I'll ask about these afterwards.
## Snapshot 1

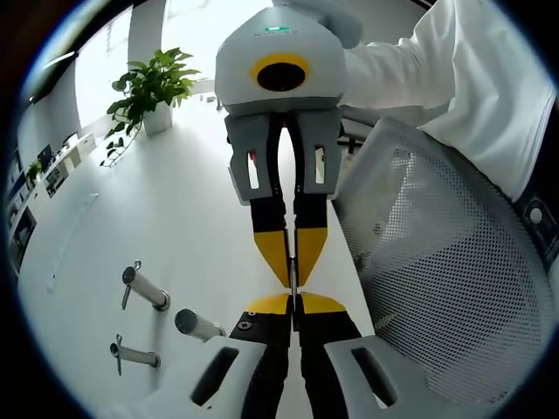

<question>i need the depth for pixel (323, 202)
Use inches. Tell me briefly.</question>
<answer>Roughly 4.8 in.</answer>
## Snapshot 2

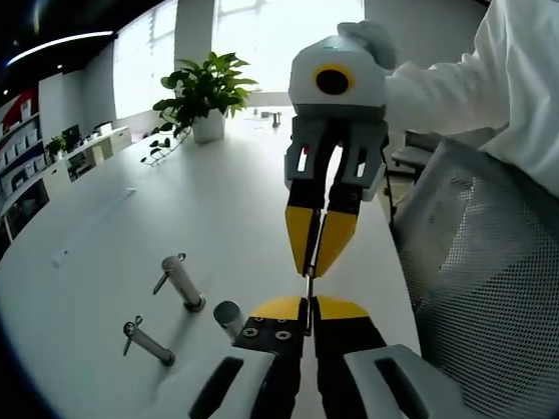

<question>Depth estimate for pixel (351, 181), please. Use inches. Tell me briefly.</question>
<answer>I'd estimate 5.6 in.</answer>
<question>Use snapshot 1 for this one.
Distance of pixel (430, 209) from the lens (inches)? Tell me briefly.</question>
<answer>6.7 in, roughly.</answer>
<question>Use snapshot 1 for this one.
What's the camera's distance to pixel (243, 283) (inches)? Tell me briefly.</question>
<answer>7.5 in.</answer>
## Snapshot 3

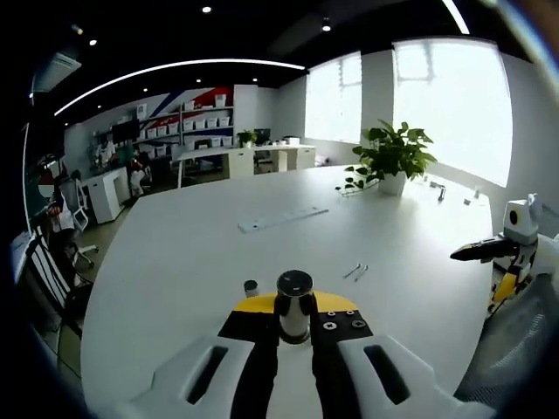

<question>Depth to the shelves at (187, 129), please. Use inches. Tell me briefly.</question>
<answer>163.5 in or so.</answer>
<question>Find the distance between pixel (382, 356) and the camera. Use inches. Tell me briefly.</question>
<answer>Close to 1.8 in.</answer>
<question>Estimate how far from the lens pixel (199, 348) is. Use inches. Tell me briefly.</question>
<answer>2.0 in or so.</answer>
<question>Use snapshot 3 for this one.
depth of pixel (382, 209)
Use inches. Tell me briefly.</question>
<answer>25.0 in, roughly.</answer>
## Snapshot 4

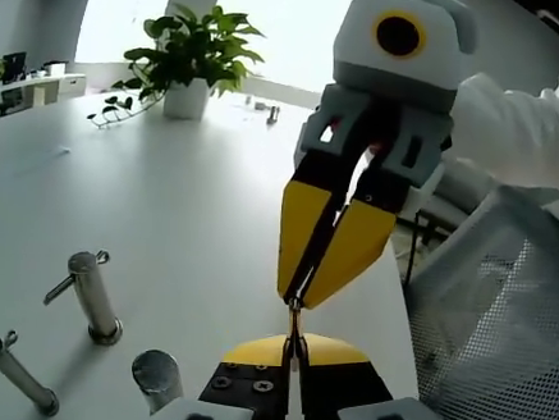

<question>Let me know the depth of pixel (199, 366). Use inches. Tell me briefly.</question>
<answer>The camera is 5.9 in from pixel (199, 366).</answer>
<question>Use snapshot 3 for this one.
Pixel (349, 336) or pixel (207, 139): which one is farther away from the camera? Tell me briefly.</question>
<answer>Pixel (207, 139) is the farther one.</answer>
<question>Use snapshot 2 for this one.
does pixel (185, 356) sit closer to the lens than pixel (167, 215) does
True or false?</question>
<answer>True.</answer>
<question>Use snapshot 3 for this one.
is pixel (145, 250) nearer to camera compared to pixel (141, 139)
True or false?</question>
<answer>True.</answer>
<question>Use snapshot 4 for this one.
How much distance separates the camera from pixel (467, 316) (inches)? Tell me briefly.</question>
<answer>Estimated at 7.6 in.</answer>
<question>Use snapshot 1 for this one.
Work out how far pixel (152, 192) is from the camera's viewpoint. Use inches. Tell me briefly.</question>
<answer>I'd estimate 11.4 in.</answer>
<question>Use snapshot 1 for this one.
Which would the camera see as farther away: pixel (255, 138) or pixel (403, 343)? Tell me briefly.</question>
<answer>I'd go with pixel (403, 343).</answer>
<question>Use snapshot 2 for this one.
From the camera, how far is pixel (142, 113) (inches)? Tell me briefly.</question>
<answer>The depth is 107.7 in.</answer>
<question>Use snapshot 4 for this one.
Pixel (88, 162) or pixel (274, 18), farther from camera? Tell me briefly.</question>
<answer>I'd go with pixel (274, 18).</answer>
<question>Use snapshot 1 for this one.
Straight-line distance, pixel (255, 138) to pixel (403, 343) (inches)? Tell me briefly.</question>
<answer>Just about 9.7 in.</answer>
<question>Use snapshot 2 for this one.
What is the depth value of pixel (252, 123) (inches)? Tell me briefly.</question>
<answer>I'd say 41.8 in.</answer>
